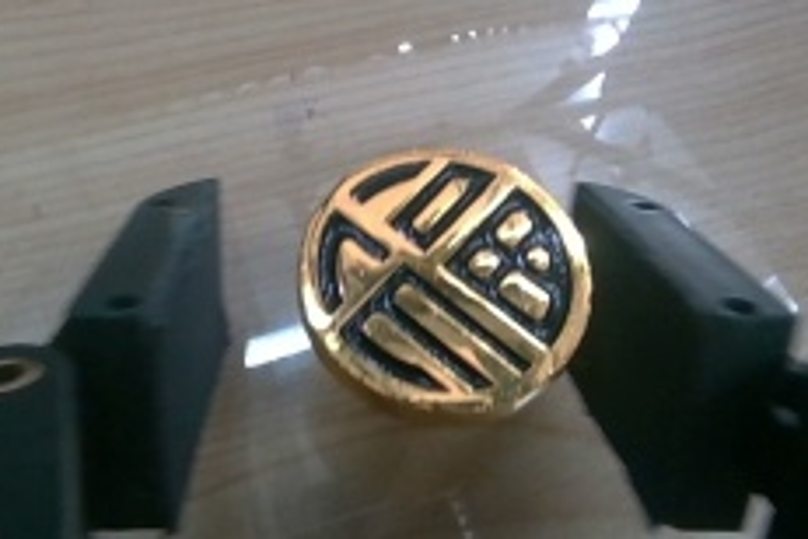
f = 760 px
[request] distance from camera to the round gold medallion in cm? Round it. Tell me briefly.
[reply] About 8 centimeters from the camera.
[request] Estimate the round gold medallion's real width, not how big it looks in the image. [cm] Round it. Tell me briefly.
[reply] 3 centimeters wide.
